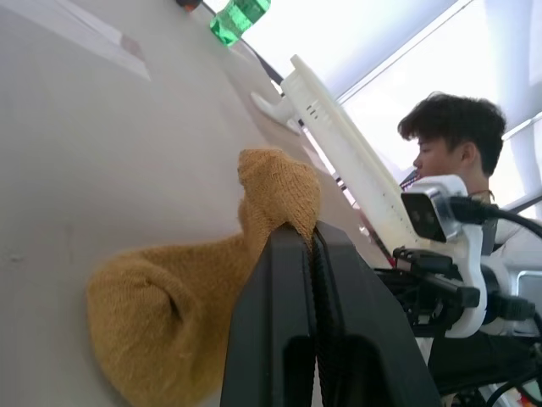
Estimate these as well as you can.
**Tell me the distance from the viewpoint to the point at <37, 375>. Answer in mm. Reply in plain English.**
Estimated at 104mm.

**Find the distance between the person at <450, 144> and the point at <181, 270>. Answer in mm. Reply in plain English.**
Estimated: 856mm.

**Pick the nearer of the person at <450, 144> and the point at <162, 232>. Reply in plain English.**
The nearer one is the point at <162, 232>.

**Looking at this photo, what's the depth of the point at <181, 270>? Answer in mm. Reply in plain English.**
The point at <181, 270> sits about 135mm away.

